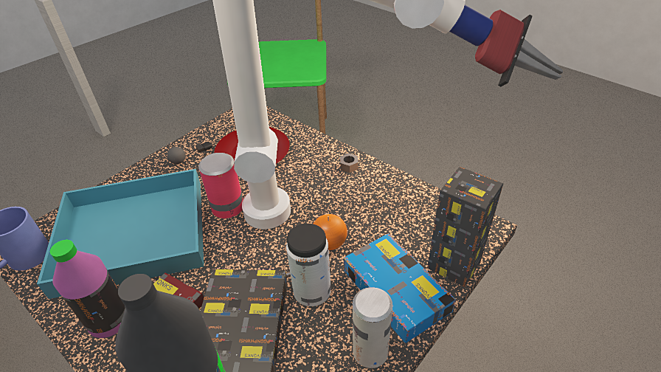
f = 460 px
Input: how far away is the bottle at column 87, row 289 from the camera in this shot
A rough figure will do.
Output: 65 centimeters
Input: Between the can at column 371, row 327 and the jar at column 309, row 264, what's the distance? A rough figure will do.
Output: 14 centimeters
Input: Camera distance of pixel column 404, row 4? A rough figure will do.
Output: 66 centimeters
Input: Camera distance of the can at column 371, row 327? A rough figure will do.
Output: 59 centimeters
Input: How far does the jar at column 309, row 264 lie from the point of view of this shot? A rough figure will do.
Output: 68 centimeters
Input: What's the camera depth reading for the box at column 401, row 284? A rough figure will do.
Output: 74 centimeters
Input: Can you estimate how far the box at column 401, row 284 is from pixel column 230, row 162? A rough figure will do.
Output: 38 centimeters
Input: Checking: how far is pixel column 614, row 138 from my camera right now? A rough figure will do.
Output: 235 centimeters
